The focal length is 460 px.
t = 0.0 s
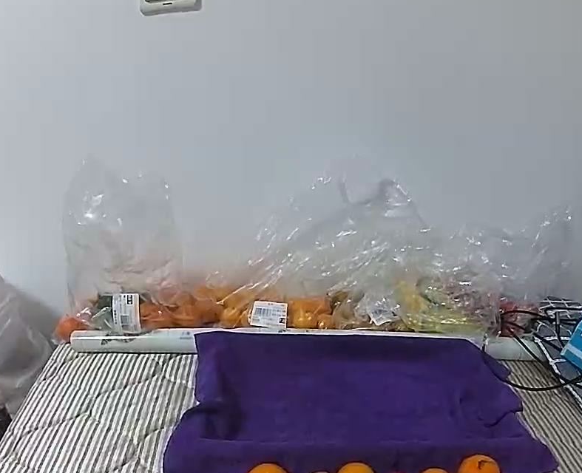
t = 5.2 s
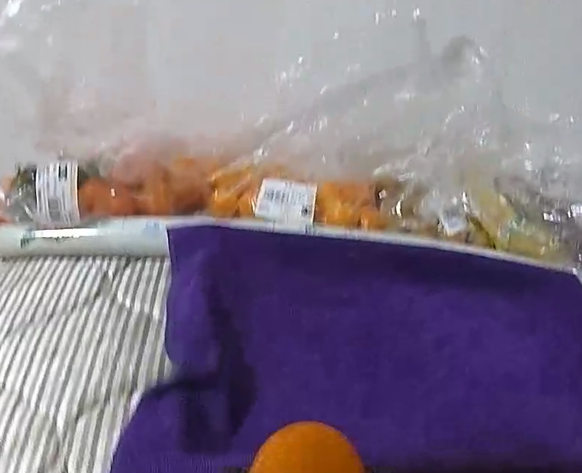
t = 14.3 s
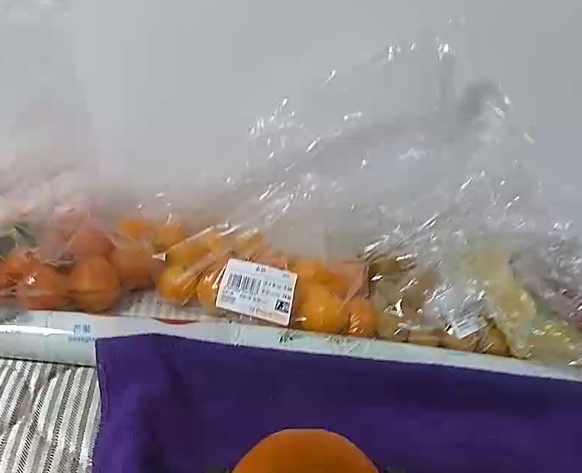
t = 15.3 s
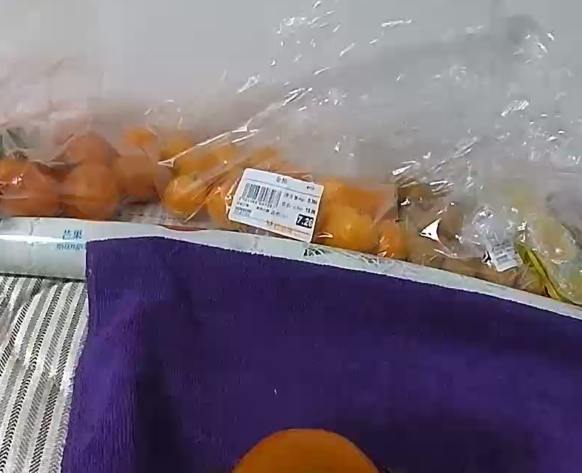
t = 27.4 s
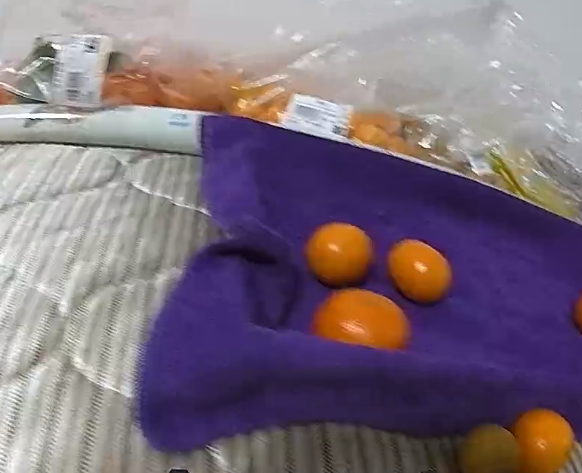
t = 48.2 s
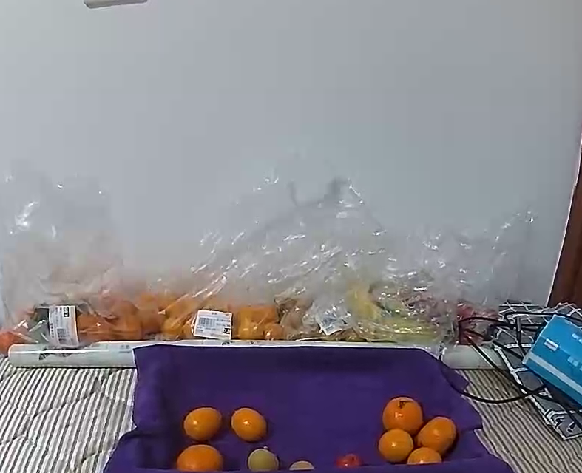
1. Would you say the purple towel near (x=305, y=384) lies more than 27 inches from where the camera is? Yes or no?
No
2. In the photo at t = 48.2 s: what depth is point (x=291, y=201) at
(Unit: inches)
Approx. 23.5 inches
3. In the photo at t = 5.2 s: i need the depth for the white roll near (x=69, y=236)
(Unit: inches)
Approx. 14.0 inches
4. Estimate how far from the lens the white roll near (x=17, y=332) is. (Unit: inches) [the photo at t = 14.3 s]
Approx. 9.8 inches
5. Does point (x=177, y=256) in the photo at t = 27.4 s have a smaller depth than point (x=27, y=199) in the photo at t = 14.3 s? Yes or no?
Yes
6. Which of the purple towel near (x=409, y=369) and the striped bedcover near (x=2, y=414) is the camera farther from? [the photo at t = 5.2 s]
The purple towel
